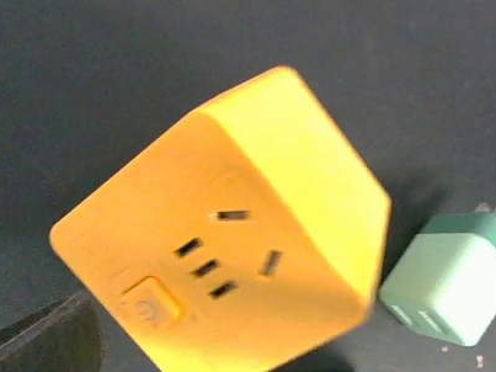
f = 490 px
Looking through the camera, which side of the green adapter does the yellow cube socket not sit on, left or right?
Right
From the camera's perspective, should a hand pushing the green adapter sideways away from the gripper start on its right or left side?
Left
